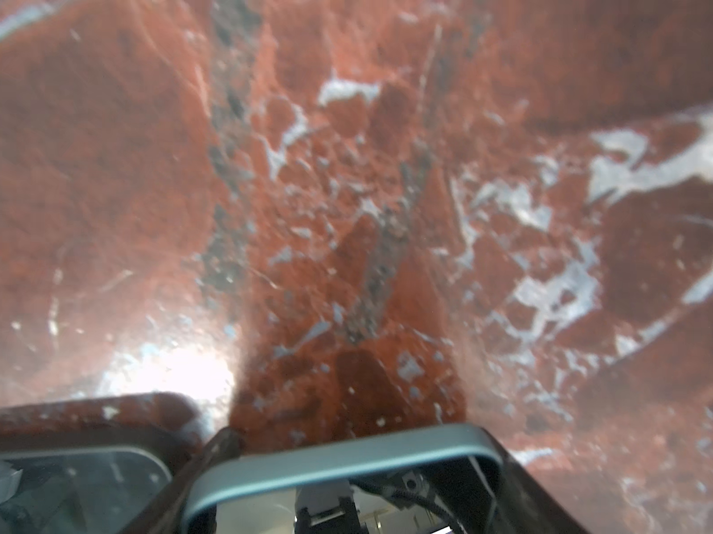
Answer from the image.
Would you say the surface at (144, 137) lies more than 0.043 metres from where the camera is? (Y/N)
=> Y.
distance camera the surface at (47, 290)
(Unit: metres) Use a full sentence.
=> Seen from the camera, the surface at (47, 290) lies at a depth of 0.079 metres.
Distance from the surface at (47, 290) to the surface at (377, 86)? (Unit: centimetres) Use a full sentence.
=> The actual distance between the surface at (377, 86) and the surface at (47, 290) is close to 10.1 centimetres.
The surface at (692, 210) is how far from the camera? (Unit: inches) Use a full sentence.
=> From the viewpoint of this photo, the surface at (692, 210) is 3.4 inches away.
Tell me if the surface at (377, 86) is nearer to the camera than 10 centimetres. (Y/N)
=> Y.
